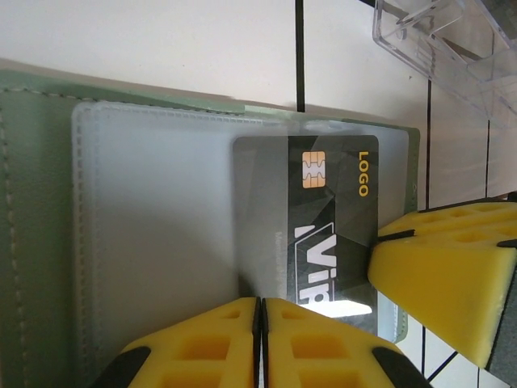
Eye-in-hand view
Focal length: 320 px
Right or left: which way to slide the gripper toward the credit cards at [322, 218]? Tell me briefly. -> Compared with the jaws, the credit cards at [322, 218] is off to the right.
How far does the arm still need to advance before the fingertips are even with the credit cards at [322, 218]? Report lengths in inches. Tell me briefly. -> The gripper's remaining advance to be level with the credit cards at [322, 218] is 0.7 inches.
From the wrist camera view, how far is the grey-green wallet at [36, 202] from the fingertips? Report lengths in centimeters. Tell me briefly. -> From the fingertips, the distance to the grey-green wallet at [36, 202] comes to 6.4 centimeters.
